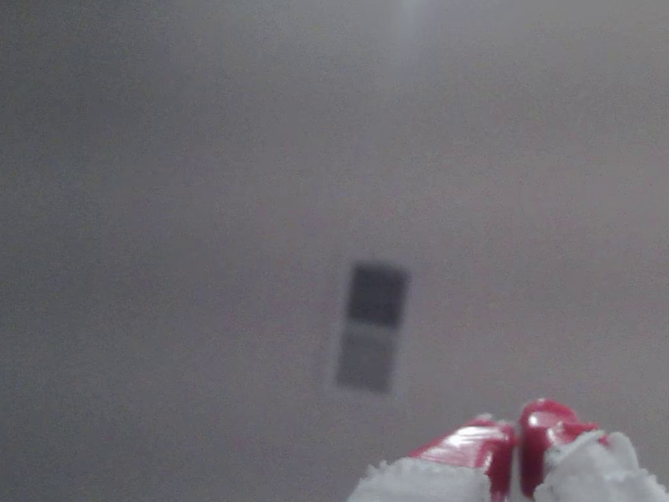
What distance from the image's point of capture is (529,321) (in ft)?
6.412

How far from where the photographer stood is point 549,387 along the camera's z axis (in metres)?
1.938

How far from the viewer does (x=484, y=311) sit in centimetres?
199.4

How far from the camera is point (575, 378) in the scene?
1.916m

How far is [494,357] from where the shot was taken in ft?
6.519

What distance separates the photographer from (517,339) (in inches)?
77.36

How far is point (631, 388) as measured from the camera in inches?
73.42
